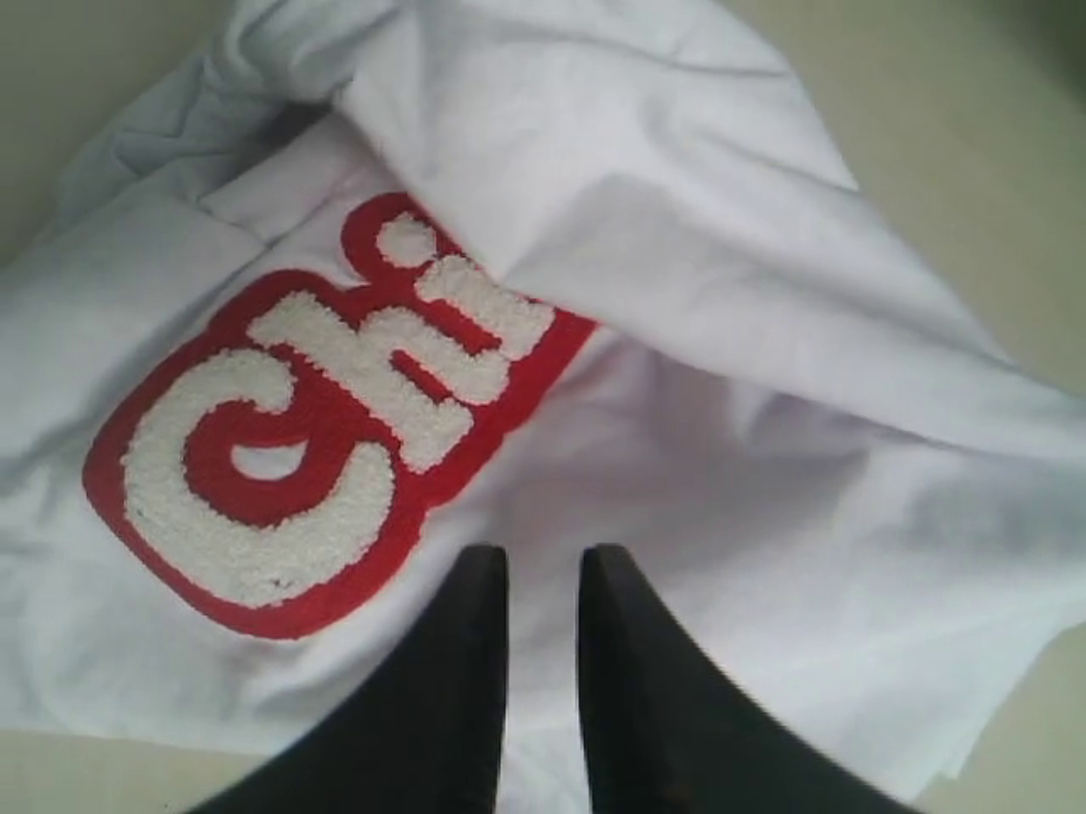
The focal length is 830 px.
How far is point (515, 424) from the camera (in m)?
0.245
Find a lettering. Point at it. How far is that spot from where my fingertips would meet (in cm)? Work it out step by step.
Where the fingertips would meet: pixel (536, 594), depth ≈ 12.0 cm
Lettering: pixel (314, 433), depth ≈ 21.9 cm
Ahead = object depth − fingertip depth = 21.9 − 12.0 = 9.9 cm
Right of the fingertips ≈ -5.8 cm
Down from the fingertips ≈ -1.6 cm
Distance = √(ahead² + right² + down²) = √(9.9² + (-5.8)² + (-1.6)²) = 11.6 cm
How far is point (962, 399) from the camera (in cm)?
22.6
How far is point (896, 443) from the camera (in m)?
0.222
